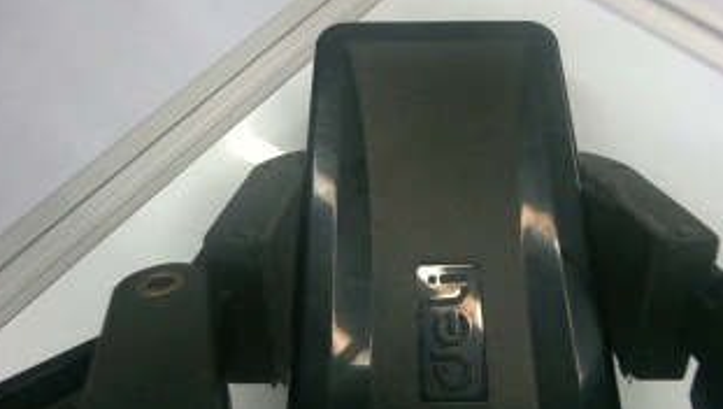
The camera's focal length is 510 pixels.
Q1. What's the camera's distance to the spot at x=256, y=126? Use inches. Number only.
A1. 5.1

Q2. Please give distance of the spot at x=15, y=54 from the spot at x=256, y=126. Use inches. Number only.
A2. 3.3

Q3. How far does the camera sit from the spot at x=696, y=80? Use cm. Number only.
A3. 13.1

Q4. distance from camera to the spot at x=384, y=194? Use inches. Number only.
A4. 3.2

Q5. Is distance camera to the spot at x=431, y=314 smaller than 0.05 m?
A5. no

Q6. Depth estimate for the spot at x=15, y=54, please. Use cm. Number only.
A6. 15.7

